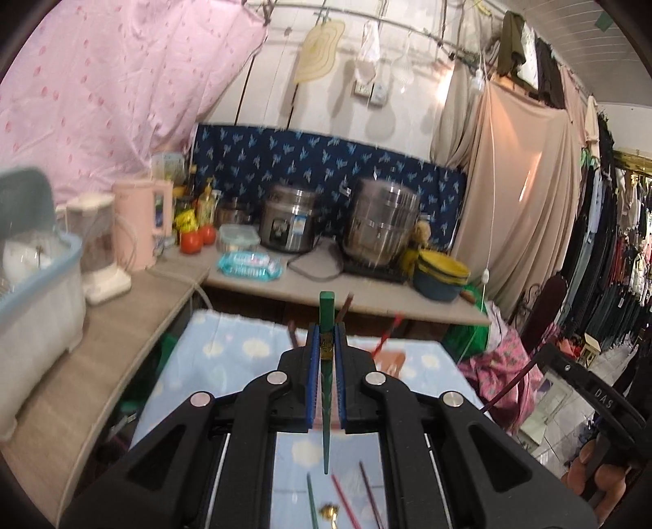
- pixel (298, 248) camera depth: 1.016 m
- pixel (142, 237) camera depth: 0.542 m
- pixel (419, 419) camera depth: 0.056 m
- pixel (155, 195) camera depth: 0.543 m
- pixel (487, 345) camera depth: 0.950 m
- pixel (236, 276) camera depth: 0.739 m
